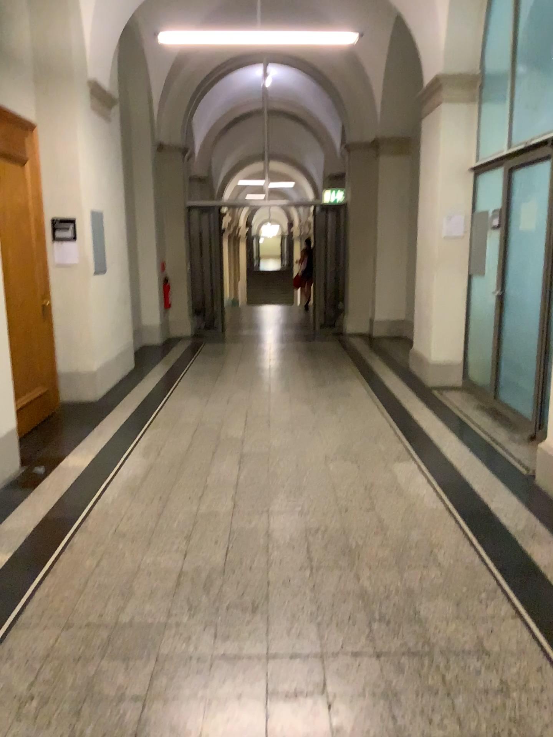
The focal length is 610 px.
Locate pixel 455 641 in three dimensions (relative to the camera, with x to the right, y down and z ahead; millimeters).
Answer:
(671, 1052, 2291)

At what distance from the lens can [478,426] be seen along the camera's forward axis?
499 centimetres

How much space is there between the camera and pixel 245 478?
3.94 metres

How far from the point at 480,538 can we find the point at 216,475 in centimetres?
169

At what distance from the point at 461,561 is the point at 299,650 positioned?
1012 mm

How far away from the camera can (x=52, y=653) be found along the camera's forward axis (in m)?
2.25

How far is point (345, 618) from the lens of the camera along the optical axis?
2.44 meters

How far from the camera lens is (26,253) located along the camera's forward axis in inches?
189

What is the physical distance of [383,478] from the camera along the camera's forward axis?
12.9 feet

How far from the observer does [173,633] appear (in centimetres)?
236

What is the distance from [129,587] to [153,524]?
2.03 feet

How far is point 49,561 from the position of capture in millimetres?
2912

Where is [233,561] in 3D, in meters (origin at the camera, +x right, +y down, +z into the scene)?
(-0.20, 0.95, 2.89)

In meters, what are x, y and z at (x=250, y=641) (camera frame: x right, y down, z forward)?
(-0.09, 1.06, 2.31)

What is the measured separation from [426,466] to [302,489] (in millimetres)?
919

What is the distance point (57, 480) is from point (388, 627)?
93.5 inches

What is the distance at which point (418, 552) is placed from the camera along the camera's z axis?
9.76 ft
